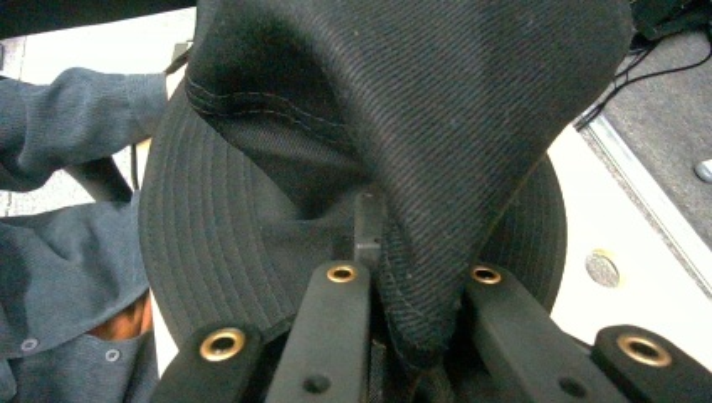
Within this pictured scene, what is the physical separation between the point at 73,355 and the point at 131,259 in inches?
4.69

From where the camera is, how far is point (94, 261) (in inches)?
17.63

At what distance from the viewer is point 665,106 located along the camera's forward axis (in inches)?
52.08

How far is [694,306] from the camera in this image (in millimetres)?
423

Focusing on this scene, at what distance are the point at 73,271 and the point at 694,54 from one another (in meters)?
2.025

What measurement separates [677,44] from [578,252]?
1.562 metres

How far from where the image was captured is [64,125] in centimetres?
45.2

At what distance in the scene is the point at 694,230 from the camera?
42.94 inches

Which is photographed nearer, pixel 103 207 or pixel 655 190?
pixel 103 207

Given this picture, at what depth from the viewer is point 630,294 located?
0.430 metres

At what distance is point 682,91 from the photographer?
4.436 ft

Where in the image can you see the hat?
[469, 126]

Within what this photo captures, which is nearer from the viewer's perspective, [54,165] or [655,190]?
[54,165]

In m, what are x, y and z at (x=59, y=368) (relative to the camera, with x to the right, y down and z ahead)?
(-0.312, 0.177, 0.383)

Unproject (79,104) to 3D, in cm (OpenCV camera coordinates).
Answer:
(-34.3, -12.0, 45.0)

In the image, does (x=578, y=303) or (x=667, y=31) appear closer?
(x=578, y=303)

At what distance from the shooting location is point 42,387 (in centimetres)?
37.3

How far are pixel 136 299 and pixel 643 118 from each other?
5.303 ft
